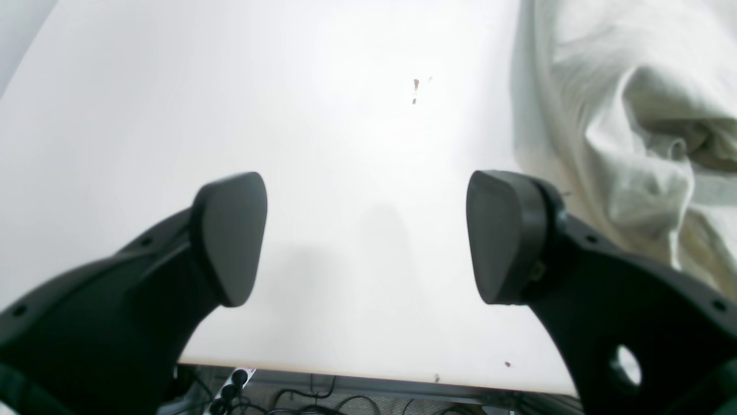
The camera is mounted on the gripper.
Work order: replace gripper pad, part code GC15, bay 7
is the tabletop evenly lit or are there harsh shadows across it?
It's mostly evenly lit, with only soft shadows near the cloth and the gripper.

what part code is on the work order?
The part code is GC15.

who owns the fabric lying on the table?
Can't tell who owns it from the photo.

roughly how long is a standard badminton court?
A standard badminton court is 13.4 m long.

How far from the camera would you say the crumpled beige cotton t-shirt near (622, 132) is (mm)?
150 mm

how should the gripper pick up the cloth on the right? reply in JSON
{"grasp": "pinch a raised fold", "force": "light", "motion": "lift slowly straight up", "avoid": "pressing the fingertips hard into the table"}

